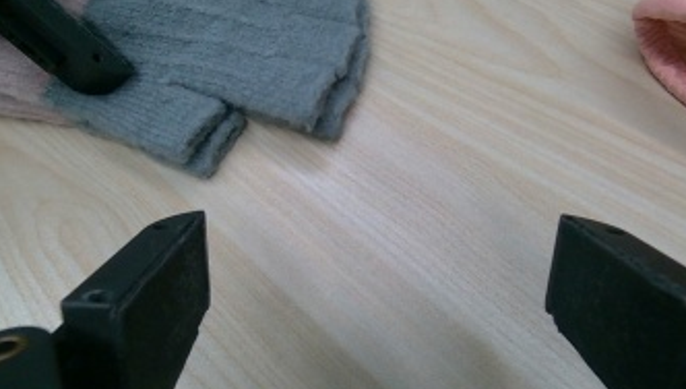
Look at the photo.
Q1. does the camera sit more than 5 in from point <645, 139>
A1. Yes

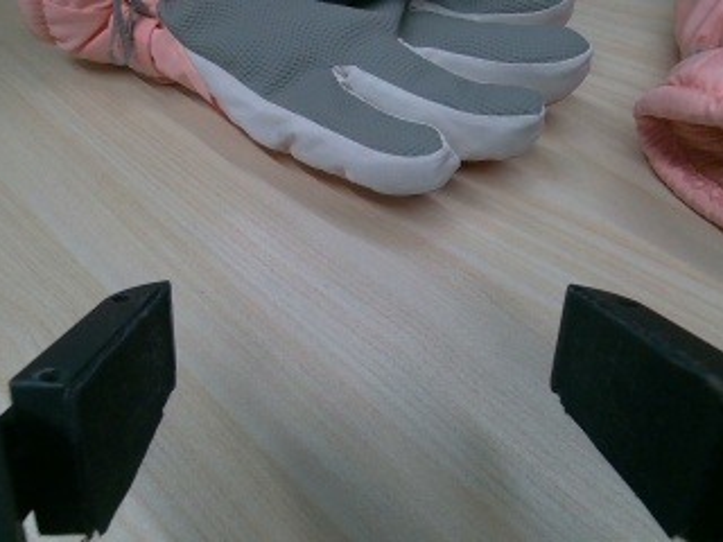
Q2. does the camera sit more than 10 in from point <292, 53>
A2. No

